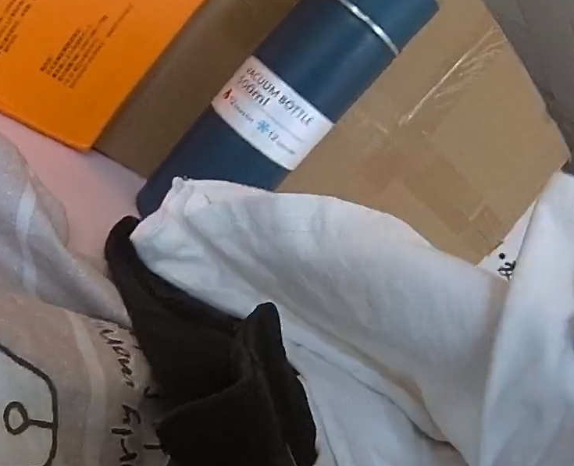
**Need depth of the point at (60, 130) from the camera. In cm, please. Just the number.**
34.2

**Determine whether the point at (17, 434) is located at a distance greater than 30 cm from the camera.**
No.

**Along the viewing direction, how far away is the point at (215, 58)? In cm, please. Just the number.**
36.9

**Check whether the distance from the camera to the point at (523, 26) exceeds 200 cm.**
Yes.

